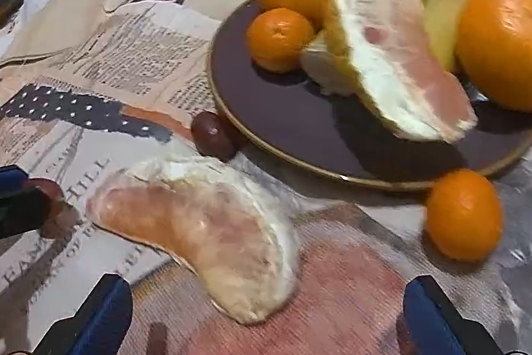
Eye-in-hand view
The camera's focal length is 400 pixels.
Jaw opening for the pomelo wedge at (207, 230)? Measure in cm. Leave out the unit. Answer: 4.5
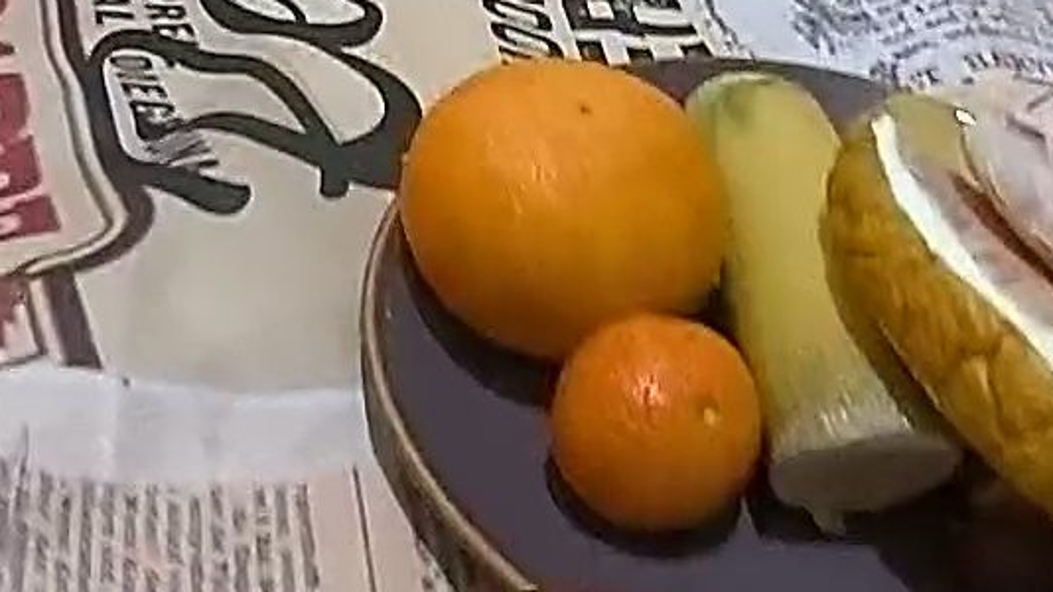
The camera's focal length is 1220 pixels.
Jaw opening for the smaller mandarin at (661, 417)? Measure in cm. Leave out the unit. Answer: 3.6
